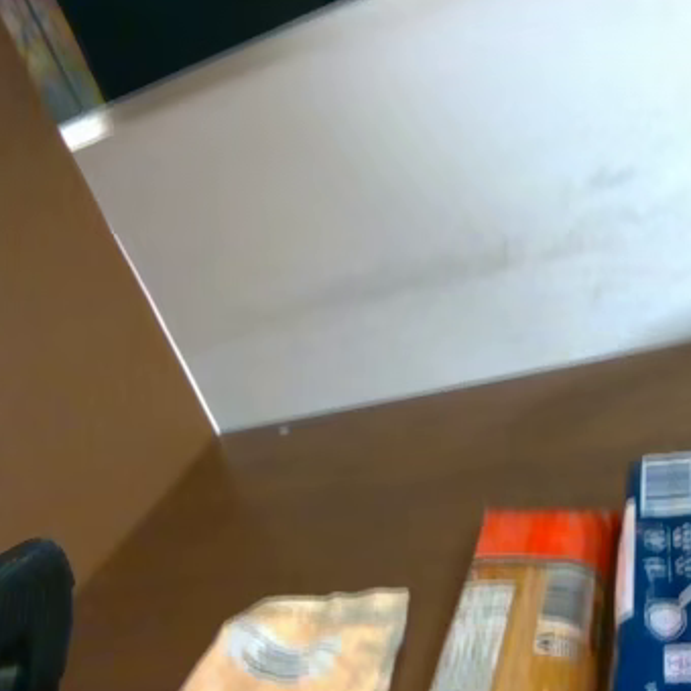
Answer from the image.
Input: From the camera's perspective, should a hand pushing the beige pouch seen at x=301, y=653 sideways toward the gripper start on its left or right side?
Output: left
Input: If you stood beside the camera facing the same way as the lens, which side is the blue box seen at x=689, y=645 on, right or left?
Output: right
